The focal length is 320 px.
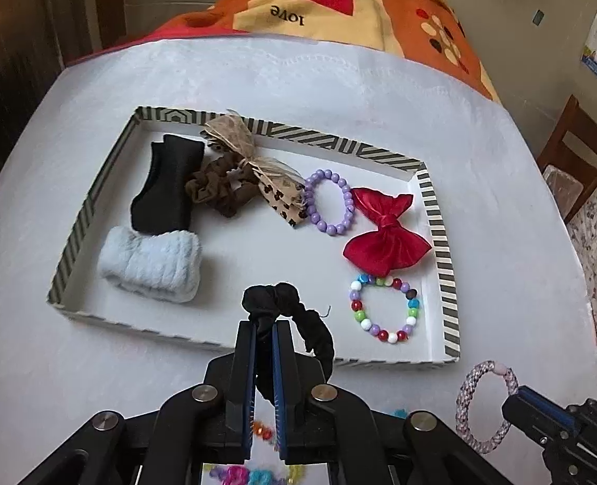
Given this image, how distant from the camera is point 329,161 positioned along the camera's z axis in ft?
1.17

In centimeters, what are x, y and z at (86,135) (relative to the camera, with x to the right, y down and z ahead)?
(-24.1, -12.7, 29.6)

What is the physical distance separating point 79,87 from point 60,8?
0.925ft

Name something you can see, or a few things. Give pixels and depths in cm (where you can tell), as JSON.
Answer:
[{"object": "purple bead bracelet", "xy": [329, 203]}, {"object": "red bow", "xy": [386, 236], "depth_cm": 30.1}, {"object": "black scrunchie", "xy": [291, 309], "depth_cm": 13.0}, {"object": "striped tray", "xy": [436, 220], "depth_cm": 31.4}, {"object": "multicolour bead bracelet", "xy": [384, 309]}, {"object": "wooden chair", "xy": [578, 153]}]

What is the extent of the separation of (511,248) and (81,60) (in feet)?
2.21

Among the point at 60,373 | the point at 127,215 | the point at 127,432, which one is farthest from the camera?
the point at 127,215

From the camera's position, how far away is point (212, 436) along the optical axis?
66 millimetres

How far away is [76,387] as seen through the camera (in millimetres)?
182

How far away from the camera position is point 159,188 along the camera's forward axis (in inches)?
10.00

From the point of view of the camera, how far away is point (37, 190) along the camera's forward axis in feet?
0.82

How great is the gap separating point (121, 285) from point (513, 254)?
47.2cm

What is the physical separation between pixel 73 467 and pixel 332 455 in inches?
2.40

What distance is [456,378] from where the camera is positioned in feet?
0.87

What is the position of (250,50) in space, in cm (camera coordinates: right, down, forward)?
(-5.8, -25.5, 36.6)

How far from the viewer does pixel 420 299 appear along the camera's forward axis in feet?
0.98

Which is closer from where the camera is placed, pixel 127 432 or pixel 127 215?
pixel 127 432

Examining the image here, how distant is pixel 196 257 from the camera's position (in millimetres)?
227

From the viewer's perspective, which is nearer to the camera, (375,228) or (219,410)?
(219,410)
